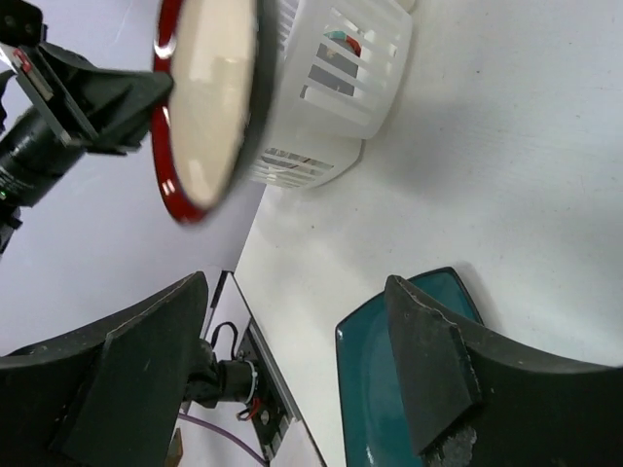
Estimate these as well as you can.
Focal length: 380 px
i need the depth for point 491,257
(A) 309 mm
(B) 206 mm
A
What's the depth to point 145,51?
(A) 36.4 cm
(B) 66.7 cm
B
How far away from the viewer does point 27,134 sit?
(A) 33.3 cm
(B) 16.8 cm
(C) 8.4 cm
A
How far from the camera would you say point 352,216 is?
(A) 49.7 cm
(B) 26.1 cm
A
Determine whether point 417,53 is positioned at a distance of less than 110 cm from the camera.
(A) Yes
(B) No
A
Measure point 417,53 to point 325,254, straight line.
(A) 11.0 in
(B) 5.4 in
A
